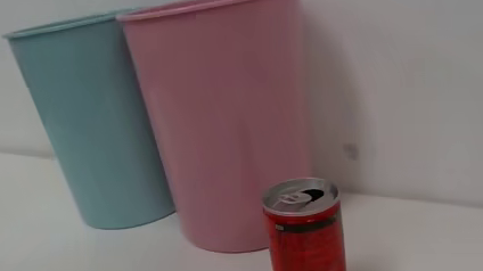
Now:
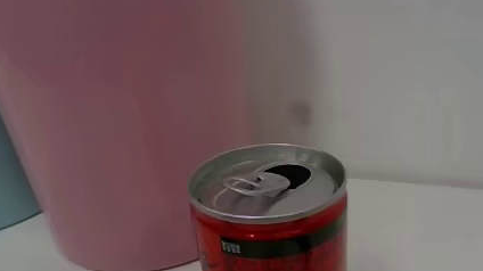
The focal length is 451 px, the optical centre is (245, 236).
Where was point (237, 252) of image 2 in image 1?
[282, 230]
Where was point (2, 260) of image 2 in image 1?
[150, 241]
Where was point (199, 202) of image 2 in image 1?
[266, 206]
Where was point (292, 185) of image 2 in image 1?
[313, 199]
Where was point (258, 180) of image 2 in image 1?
[296, 196]
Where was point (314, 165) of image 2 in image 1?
[327, 189]
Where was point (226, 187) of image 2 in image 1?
[279, 200]
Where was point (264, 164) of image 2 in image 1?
[301, 188]
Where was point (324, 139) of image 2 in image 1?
[367, 169]
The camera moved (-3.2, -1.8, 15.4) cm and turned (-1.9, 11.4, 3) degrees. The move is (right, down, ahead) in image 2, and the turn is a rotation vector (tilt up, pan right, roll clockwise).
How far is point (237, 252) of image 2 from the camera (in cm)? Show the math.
Same point in image 1: (282, 230)
Lens distortion: small
With the camera's turn undone = (282, 230) rotated by (1.9, -11.4, -3) degrees = (191, 215)
Shift in x = 191 - 237 = -46 px
Pixels from centre = 191 - 245 = -54 px
Depth = (focal length × move right - pixels from centre × move ahead) / shift = (451 × (-3.2) - (-54) × 15.4) / (-46) = (-1443.2 - (-831.6)) / (-46) = -611.6 / (-46) = 13.3 cm
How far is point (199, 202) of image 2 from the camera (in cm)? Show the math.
Same point in image 1: (266, 206)
Lens distortion: small
With the camera's turn undone = (266, 206) rotated by (1.9, -11.4, -3) degrees = (174, 192)
Shift in x = 174 - 199 = -25 px
Pixels from centre = 174 - 245 = -71 px
Depth = (focal length × move right - pixels from centre × move ahead) / shift = (451 × (-3.2) - (-71) × 15.4) / (-25) = (-1443.2 - (-1093.4)) / (-25) = -349.8 / (-25) = 14.0 cm
